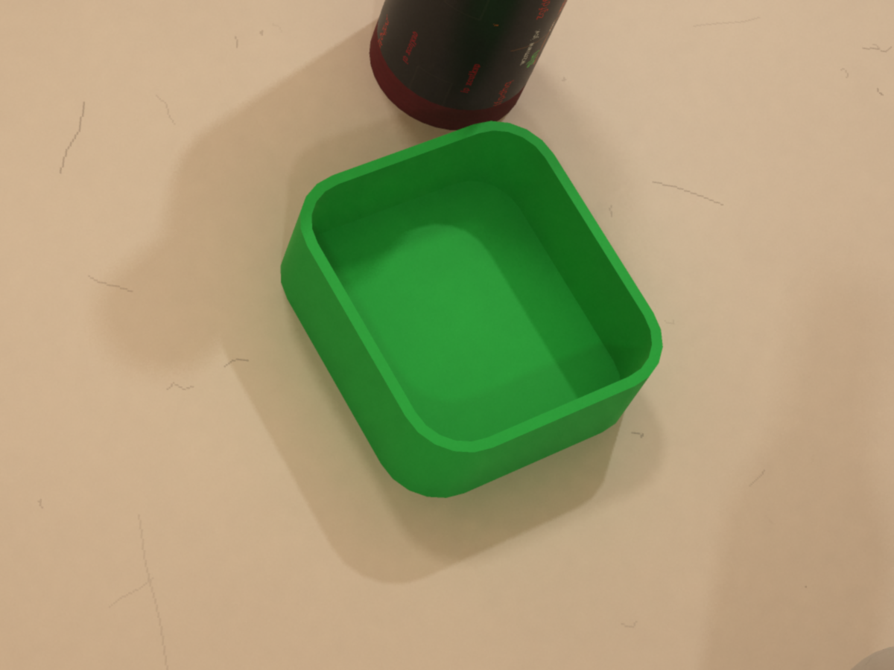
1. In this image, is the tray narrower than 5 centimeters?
No
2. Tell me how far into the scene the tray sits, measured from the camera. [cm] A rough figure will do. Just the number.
86
